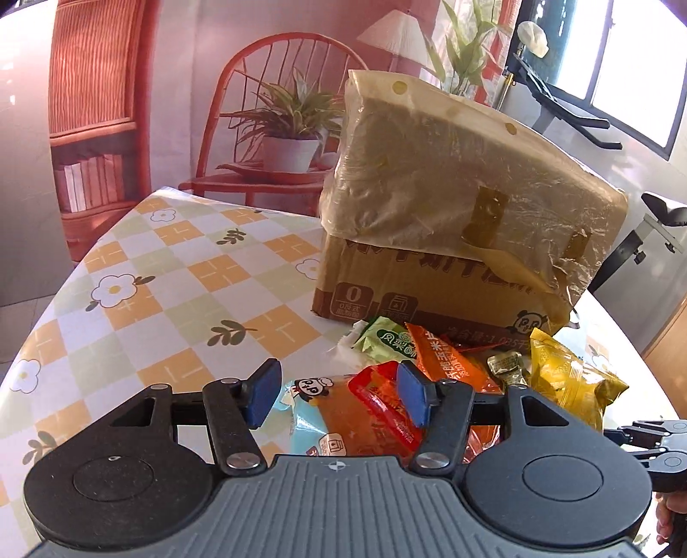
Prompt: Quick one: pixel (487, 257) or pixel (492, 466), which is farther out from the camera? Use a full sentence.
Response: Out of pixel (492, 466) and pixel (487, 257), the one further from the camera is pixel (487, 257).

Prompt: Which is at less depth: pixel (93, 149) or pixel (314, 514)? Use a full sentence.
Response: Of pixel (93, 149) and pixel (314, 514), the camera is closer to pixel (314, 514).

Prompt: In this image, which is closer: pixel (569, 75) or pixel (264, 103)? Use a full sentence.
Response: Of the two, pixel (569, 75) and pixel (264, 103), the one nearest the camera is pixel (264, 103).

Prompt: Camera distance of pixel (521, 202)? A rough figure will do. Use a full sentence.
Response: Pixel (521, 202) is at a depth of 23cm.

